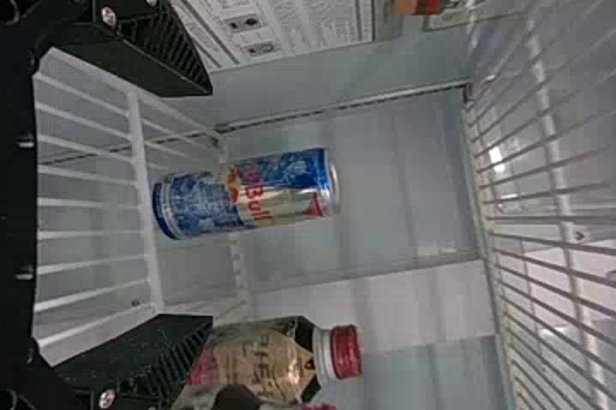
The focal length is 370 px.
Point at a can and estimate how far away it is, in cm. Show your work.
Location: (271, 191)
Edge pixels: (155, 210), (336, 180)
Apparent size = √((336 − 155)² + (210 − 180)²) = 183 px
Physical size ≈ 13.3 cm
Distance from the camera = focal length × physical size ÷ apparent size = 370 × 13.3 ÷ 183 = 26.9 cm
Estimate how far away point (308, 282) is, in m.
0.438
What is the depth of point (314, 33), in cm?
25.2
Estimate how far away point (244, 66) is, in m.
0.282
